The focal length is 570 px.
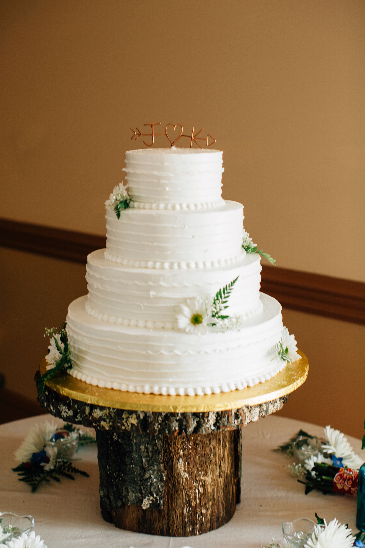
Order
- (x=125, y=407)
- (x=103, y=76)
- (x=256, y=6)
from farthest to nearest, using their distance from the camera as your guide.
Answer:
(x=103, y=76) → (x=256, y=6) → (x=125, y=407)

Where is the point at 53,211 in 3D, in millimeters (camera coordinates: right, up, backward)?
(-1005, 488, -4397)

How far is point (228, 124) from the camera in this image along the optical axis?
130 inches

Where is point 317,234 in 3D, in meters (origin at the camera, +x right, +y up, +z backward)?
(0.73, 0.21, -3.07)

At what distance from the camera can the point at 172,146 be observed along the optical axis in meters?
2.10

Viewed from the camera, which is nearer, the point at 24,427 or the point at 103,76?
the point at 24,427

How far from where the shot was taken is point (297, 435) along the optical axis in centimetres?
280

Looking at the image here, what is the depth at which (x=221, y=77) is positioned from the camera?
10.8ft

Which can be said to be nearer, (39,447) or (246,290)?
(246,290)

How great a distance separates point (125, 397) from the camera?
1845 millimetres

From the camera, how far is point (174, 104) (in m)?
3.55

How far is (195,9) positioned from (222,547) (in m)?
2.86

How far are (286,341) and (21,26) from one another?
137 inches

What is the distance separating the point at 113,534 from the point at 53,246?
2.71 metres

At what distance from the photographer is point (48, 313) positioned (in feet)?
15.2

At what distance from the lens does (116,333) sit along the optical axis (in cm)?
189

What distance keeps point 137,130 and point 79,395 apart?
0.92m

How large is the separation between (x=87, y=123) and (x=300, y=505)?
292 centimetres

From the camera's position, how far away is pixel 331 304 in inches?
122

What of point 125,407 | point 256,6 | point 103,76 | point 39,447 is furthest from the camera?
point 103,76

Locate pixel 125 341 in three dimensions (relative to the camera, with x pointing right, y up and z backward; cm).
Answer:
(-19, -23, -189)

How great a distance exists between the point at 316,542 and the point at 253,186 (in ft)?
6.56

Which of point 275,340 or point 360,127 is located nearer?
point 275,340
